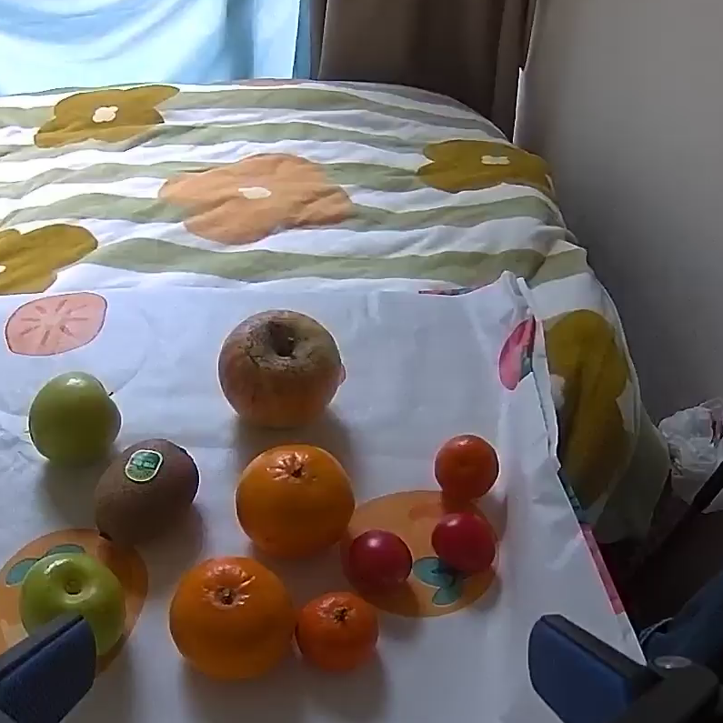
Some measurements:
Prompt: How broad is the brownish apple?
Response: 7.2 cm

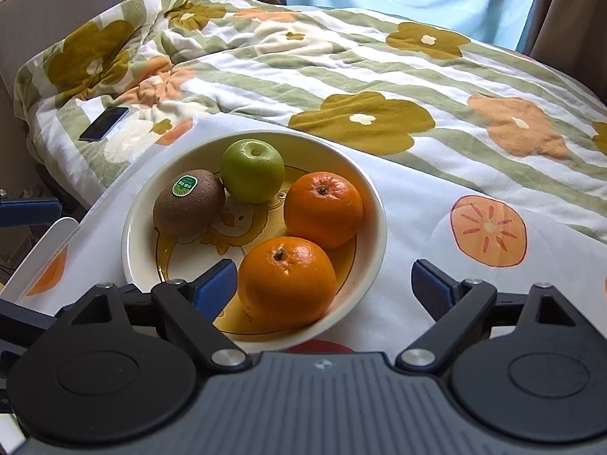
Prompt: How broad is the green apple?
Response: 5.1 cm

